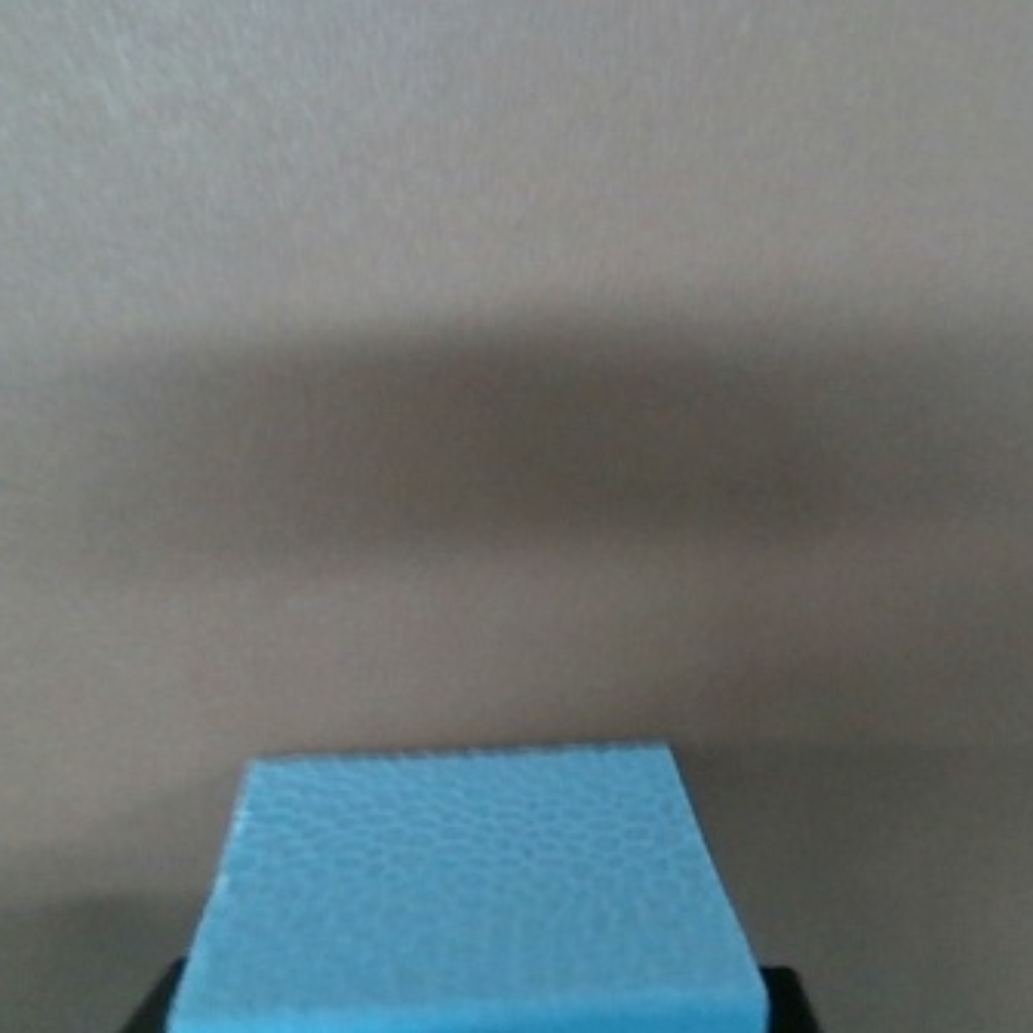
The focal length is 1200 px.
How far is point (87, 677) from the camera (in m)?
0.162
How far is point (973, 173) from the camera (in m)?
0.155
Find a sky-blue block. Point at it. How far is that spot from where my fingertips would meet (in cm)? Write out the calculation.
Where the fingertips would meet: pixel (485, 1014), depth ≈ 16.4 cm
Sky-blue block: pixel (471, 1013), depth ≈ 12.1 cm
Forward = object depth - fingertip depth = 12.1 - 16.4 = -4.3 cm
Right of the fingertips ≈ 0.1 cm
Down from the fingertips ≈ -1.7 cm
Distance = √(forward² + right² + down²) = √((-4.3)² + 0.1² + (-1.7)²) = 4.6 cm
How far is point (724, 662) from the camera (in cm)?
17.1
